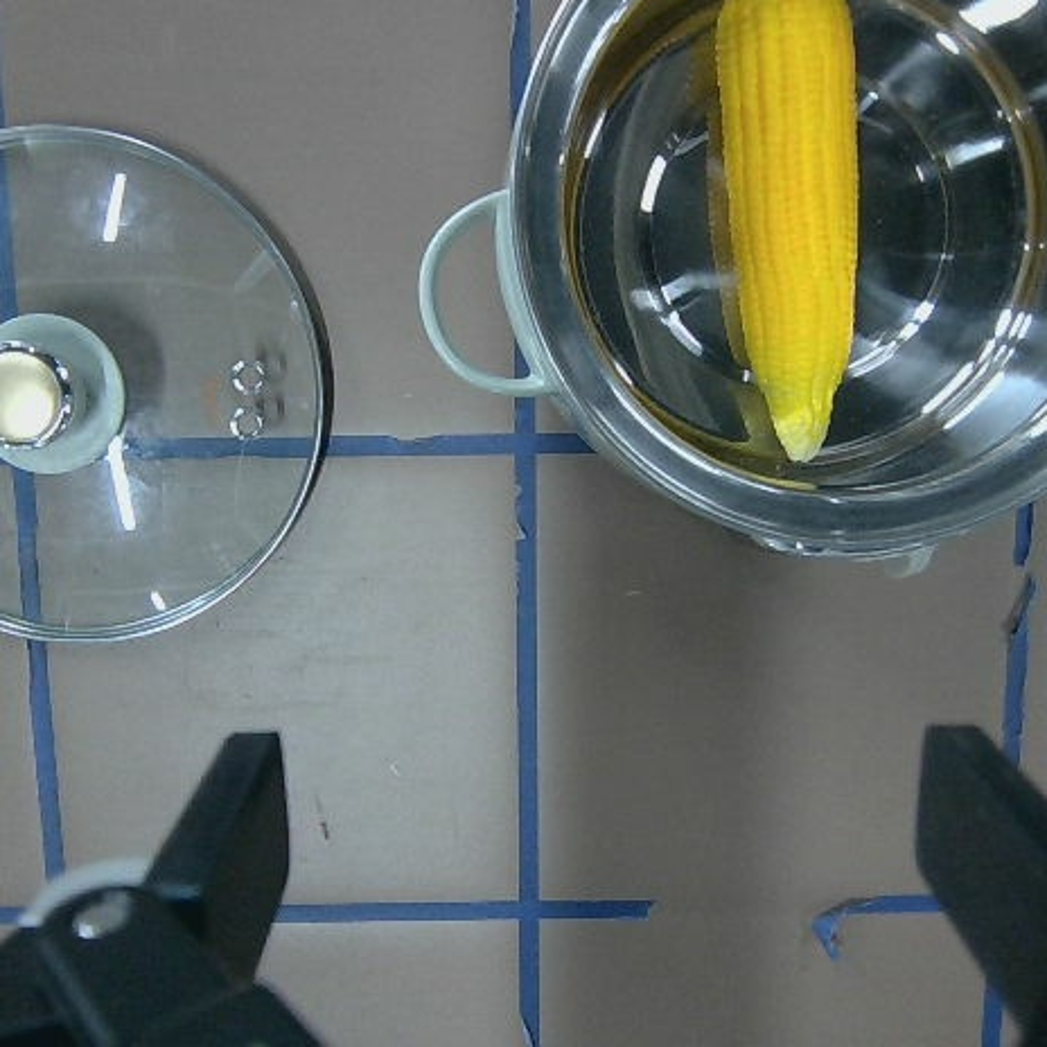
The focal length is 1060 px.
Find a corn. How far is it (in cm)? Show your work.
Pixel: (784, 30)
Edge pixels: (730, 214), (856, 211)
Apparent size = sqrt((856 - 730)**2 + (214 - 211)**2) = 126 px
Real size ~ 4.8 cm
Depth = focal length * real size / apparent size = 1060 * 4.8 / 126 = 40.4 cm
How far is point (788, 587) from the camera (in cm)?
51.0
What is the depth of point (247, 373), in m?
0.495
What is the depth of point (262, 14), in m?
0.471
